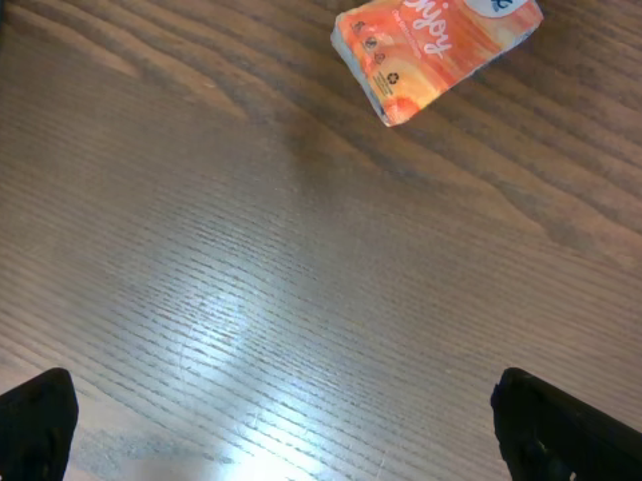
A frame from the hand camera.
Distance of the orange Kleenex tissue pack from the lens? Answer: Approximately 7.0 inches
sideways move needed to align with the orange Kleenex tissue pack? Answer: Right 2.2 inches
